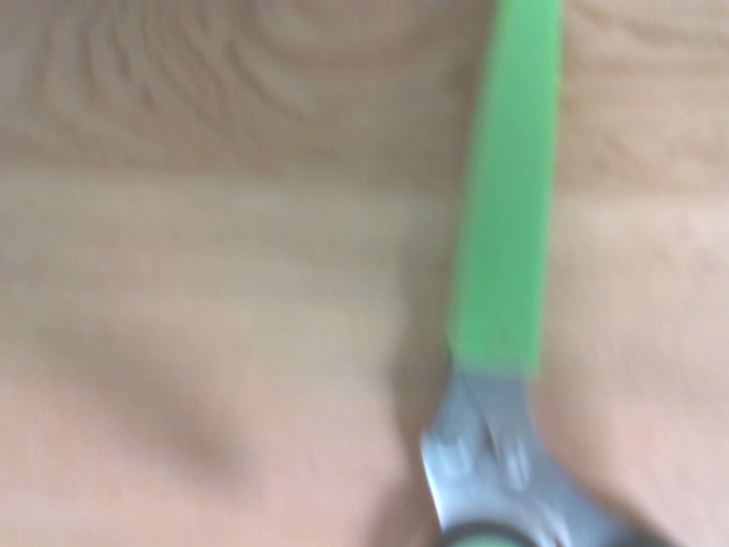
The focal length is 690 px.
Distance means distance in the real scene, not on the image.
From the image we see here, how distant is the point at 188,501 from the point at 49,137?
107mm

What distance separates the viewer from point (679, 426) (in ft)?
0.595

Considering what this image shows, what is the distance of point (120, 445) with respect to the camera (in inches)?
7.32

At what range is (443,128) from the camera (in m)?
0.189

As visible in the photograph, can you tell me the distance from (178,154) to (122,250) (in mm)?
30

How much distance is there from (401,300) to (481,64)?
6.8 cm

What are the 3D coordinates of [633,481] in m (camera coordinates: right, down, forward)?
(0.070, 0.056, 0.181)

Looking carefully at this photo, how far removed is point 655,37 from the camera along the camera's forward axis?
0.620ft

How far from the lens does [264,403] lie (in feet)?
0.608

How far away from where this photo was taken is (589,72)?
0.619 feet

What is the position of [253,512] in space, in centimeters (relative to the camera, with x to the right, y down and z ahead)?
(-3.0, 6.5, 18.4)

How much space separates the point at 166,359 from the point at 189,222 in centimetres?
3.8

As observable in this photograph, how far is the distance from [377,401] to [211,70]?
10.2 centimetres

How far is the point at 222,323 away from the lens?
187mm

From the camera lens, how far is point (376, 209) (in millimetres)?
188

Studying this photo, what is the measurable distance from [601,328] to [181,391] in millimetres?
113

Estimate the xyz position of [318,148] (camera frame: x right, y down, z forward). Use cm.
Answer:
(-1.3, -3.3, 19.0)

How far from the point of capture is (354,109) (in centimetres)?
19.0
